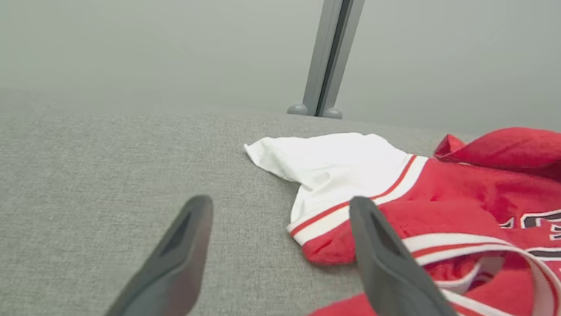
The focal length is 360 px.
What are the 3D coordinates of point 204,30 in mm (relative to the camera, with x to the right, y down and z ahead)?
(-126, -213, 631)

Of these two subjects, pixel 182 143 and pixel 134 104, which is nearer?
pixel 182 143

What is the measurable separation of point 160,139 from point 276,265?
6.31 inches

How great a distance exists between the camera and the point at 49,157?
265 millimetres

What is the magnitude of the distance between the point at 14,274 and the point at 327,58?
0.59 metres

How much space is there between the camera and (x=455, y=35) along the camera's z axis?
0.65m

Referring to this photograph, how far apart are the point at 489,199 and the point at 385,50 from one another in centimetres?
46.5

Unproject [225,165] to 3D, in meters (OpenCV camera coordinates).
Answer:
(-0.042, 0.007, 0.283)

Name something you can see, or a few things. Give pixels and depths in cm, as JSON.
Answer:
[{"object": "garment", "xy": [559, 259], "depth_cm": 20.6}]

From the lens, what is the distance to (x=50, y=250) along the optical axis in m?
0.19

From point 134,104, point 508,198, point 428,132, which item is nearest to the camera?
point 508,198

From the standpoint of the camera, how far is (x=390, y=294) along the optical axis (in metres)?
0.07

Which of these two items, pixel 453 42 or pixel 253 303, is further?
pixel 453 42

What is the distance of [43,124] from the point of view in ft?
1.01

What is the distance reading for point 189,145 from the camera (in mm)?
305

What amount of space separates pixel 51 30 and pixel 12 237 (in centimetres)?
54.5

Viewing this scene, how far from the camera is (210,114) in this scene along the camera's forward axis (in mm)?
365

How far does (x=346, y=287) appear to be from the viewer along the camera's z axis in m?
0.20
